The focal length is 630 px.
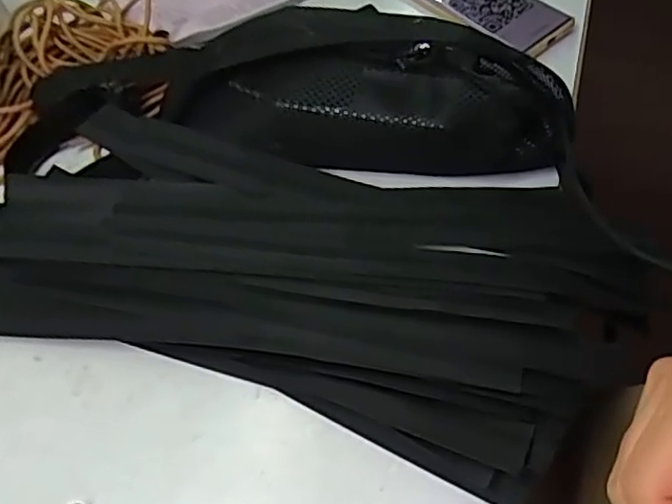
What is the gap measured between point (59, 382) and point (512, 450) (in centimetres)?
24.6

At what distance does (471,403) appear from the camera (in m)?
0.341

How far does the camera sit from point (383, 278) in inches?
15.29

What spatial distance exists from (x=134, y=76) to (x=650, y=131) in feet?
5.800

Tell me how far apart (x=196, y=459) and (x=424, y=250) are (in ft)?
0.552

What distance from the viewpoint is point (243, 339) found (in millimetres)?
377

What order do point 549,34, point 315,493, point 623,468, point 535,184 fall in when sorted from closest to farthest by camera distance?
point 623,468
point 315,493
point 535,184
point 549,34

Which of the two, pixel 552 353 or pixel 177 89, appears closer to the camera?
pixel 552 353

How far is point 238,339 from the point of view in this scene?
37.7 centimetres

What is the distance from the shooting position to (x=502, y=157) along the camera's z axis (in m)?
0.423

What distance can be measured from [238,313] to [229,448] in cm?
7.2

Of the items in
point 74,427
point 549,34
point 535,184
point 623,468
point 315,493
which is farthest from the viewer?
point 549,34

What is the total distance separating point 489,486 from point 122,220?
0.908ft

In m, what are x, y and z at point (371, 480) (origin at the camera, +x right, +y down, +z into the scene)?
(0.021, 0.114, 0.338)

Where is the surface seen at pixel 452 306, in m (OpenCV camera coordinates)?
(0.071, 0.031, 0.373)

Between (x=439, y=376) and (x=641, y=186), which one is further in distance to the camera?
(x=641, y=186)

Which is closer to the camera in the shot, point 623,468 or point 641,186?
point 623,468

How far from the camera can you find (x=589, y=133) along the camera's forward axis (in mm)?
1820

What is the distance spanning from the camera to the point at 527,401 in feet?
1.105

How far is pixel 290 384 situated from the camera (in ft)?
1.197

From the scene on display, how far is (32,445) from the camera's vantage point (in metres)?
0.374

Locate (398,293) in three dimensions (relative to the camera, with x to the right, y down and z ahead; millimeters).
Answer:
(39, 24, 382)

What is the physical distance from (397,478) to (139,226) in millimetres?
223
